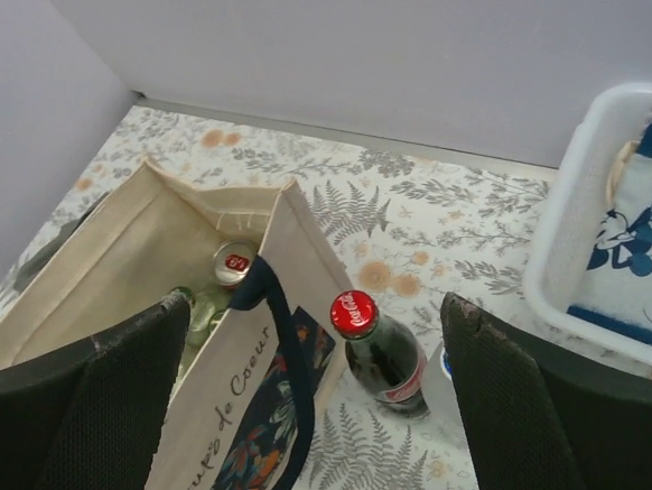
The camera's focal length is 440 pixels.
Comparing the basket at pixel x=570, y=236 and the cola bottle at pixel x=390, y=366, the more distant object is the basket.
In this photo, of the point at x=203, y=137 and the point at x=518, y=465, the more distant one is the point at x=203, y=137.
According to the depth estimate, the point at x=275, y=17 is 54.0 cm from the camera.
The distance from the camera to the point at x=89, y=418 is 8.4 cm.
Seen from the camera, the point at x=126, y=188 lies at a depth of 33.7 cm.
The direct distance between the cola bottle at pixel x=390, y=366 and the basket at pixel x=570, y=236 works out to 23.0 cm.
